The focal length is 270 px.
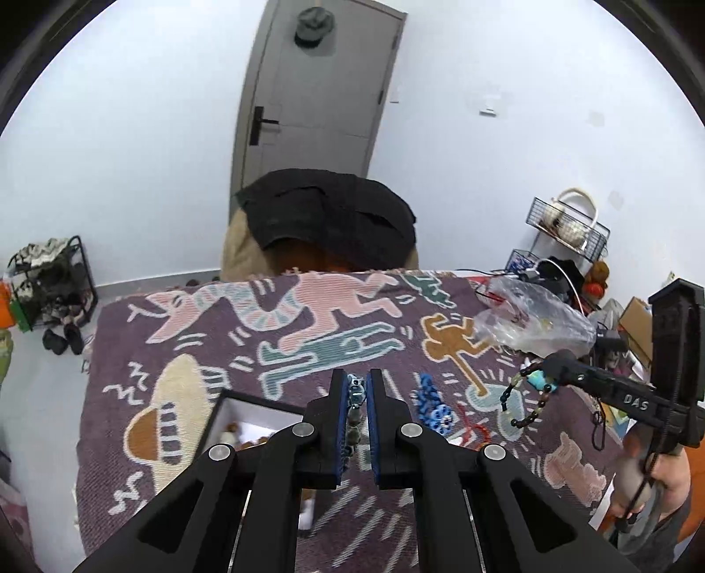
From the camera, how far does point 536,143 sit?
70.5 centimetres

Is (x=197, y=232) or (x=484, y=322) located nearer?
(x=484, y=322)

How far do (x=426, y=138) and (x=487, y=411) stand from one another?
1.342 m

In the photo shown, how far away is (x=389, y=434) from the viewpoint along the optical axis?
7.6cm

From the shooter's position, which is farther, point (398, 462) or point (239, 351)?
point (239, 351)

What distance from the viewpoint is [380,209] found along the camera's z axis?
2.236 feet

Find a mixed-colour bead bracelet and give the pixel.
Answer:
(530, 399)

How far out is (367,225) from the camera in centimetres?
67.3

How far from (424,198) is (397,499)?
4.401 ft

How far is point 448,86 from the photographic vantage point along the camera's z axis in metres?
0.960

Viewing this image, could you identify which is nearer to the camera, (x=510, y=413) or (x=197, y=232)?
(x=510, y=413)

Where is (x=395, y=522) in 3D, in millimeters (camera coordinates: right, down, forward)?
(40, 211, 202)

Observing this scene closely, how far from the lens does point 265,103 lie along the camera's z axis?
44.15 inches

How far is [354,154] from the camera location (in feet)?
5.177

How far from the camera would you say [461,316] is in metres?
0.528

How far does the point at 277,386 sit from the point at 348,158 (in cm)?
165.4

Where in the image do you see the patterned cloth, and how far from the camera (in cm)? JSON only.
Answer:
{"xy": [309, 334], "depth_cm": 39.9}

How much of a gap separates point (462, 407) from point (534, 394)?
0.166 m

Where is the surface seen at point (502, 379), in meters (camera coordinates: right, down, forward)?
(0.250, 0.124, 0.399)
